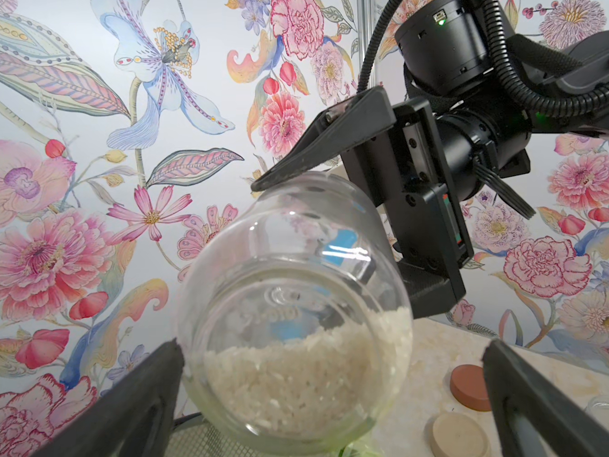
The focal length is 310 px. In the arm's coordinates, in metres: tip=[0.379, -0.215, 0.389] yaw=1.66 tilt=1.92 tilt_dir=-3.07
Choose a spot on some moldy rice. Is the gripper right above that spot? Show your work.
Moldy rice: pixel (302, 378)
Spot straight below the gripper: (334, 361)
Offset right in the picture ≈ -0.010 m
Offset up in the picture ≈ -0.001 m
Picture right, in the arm's axes = (cos(yaw), sin(yaw)) = (cos(1.66), sin(1.66)) = (-0.089, 0.996)
Picture up, in the arm's axes = (-sin(yaw), cos(yaw)) = (-0.996, -0.089)
Move = offset right × picture right + offset up × picture up = -0.010 × (-0.089, 0.996) + (-0.001) × (-0.996, -0.089) = (0.002, -0.010) m
New position = tip + move = (0.379, -0.215) + (0.002, -0.010) = (0.381, -0.225) m
Distance to move = √(0.002² + (-0.010)²) = 0.010 m
Lined up (within 0.02 m)? 0.010 < 0.02, so yes
